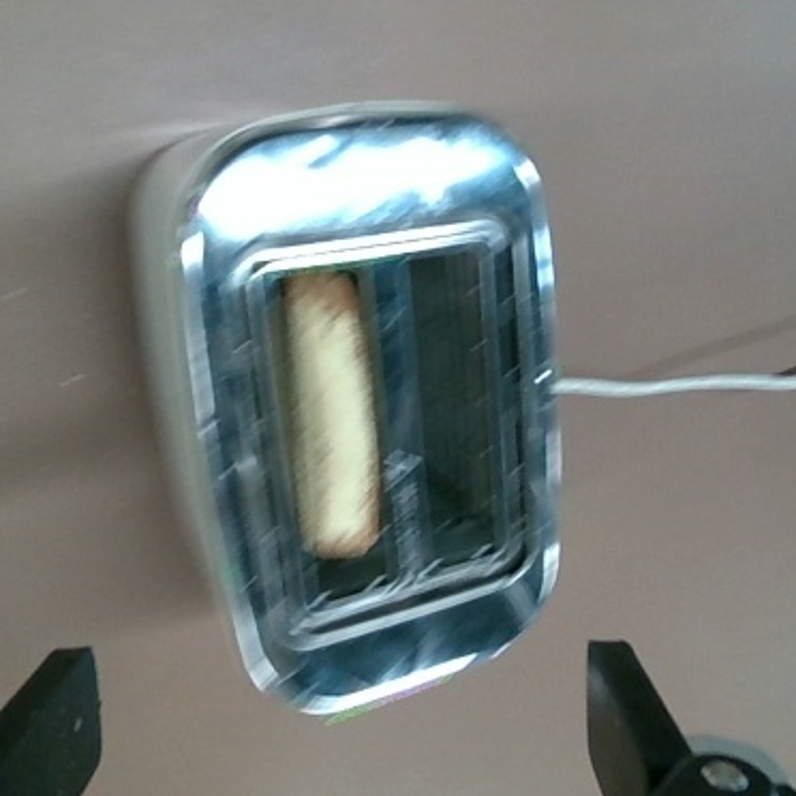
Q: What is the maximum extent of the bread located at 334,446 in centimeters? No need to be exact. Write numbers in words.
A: Twelve centimetres.
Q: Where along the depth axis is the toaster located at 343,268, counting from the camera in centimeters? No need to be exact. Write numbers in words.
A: Thirty-one centimetres.
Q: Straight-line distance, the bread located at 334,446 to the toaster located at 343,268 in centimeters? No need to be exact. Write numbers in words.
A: Seven centimetres.
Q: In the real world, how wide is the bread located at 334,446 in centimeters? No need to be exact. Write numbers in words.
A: Three centimetres.
